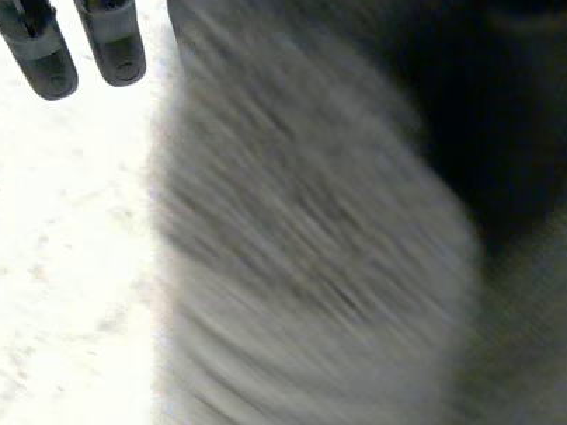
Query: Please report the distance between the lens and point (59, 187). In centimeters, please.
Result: Approximately 70.4cm.
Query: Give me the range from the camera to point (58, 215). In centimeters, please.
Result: It's roughly 68.8cm from the lens.
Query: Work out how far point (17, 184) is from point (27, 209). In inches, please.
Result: Roughly 1.3in in a straight line.
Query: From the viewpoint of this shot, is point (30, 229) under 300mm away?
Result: No
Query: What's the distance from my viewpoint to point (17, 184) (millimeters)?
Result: Point (17, 184) sits about 672mm away.
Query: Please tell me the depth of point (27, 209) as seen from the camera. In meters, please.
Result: I'd say 0.667m.
